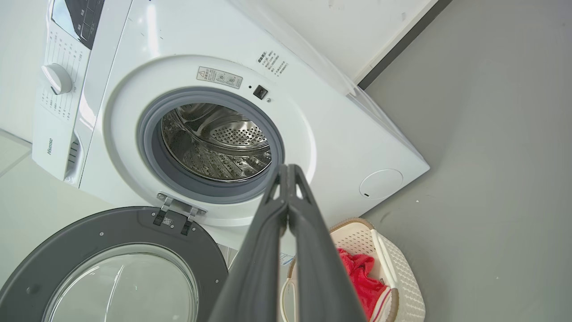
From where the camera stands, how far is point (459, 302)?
16.23 inches

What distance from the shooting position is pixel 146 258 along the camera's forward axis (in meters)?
0.519

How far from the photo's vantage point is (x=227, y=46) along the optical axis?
36.7 cm

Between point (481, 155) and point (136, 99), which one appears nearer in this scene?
point (136, 99)

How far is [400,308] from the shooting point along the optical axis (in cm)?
36.7

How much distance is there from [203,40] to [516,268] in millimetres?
672

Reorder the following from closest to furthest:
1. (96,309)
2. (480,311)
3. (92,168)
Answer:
(480,311), (96,309), (92,168)

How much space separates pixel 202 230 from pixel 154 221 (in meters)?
0.126

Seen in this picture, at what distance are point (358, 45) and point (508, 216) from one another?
777mm

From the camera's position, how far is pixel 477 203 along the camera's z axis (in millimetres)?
464

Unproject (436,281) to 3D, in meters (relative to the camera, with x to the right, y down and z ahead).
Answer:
(0.330, 0.263, 0.460)

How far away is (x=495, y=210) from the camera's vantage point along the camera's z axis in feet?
1.419

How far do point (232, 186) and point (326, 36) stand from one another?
70.0 cm

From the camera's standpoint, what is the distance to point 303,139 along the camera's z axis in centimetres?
50.6

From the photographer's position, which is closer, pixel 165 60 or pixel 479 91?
pixel 165 60

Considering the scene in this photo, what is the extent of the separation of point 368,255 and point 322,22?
0.842 meters

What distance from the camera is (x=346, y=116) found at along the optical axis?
1.488 feet

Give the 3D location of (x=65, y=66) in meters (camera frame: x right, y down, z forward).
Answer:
(-0.408, -0.173, 0.396)

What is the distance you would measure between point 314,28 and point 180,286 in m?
0.975

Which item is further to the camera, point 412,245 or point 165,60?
point 412,245

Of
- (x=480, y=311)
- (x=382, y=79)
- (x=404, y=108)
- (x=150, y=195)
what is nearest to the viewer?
(x=480, y=311)

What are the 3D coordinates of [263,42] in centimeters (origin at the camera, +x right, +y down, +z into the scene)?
(-3.3, -19.3, 36.7)

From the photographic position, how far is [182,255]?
0.565 meters
